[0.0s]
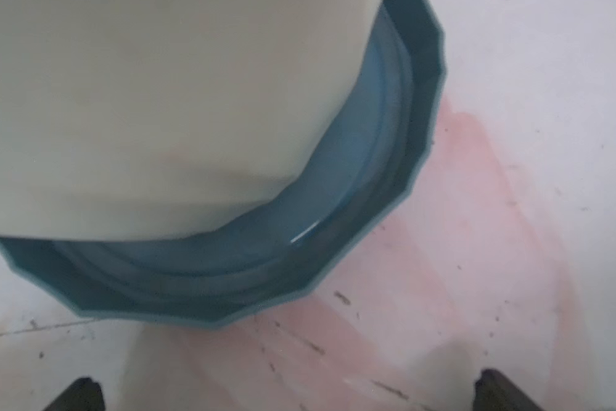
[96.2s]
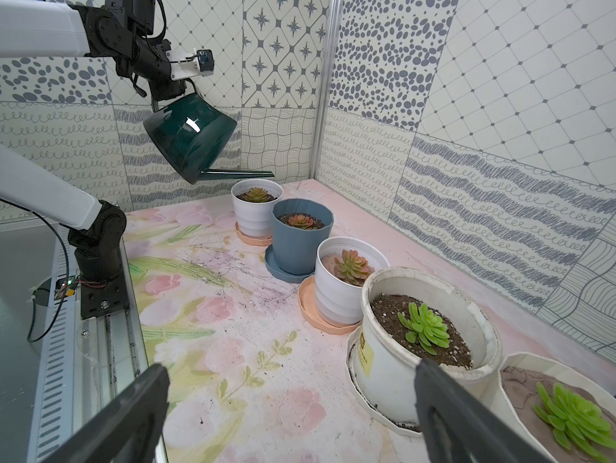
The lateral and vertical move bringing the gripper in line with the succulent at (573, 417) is 28.8 centimeters to the right and 19.1 centimeters down.
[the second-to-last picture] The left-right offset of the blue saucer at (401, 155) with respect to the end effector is 3.3 centimeters to the right.
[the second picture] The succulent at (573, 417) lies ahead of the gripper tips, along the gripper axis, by 9.3 centimeters.
